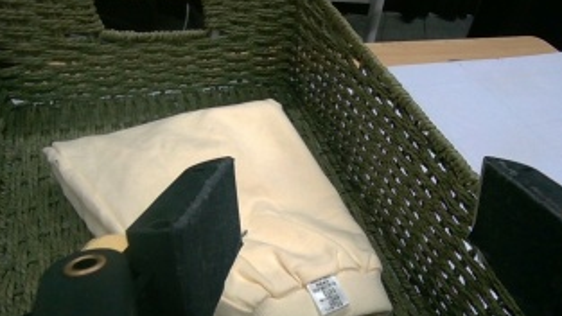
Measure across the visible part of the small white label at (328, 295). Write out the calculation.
Actual size ≈ 2.1 cm
Endpoints: (320, 279), (336, 311)
Size in pixels = √((336 - 320)² + (311 - 279)²) = 36 px
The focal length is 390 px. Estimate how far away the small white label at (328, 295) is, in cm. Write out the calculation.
Distance from the camera = focal length · actual size / size in pixels = 390 · 2.1 / 36 = 22.8 cm
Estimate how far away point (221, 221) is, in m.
0.097
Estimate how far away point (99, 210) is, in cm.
21.4
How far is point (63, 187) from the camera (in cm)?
27.4
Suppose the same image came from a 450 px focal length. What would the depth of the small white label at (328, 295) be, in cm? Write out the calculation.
Distance from the camera = focal length · actual size / size in pixels = 450 · 2.1 / 36 = 26.2 cm
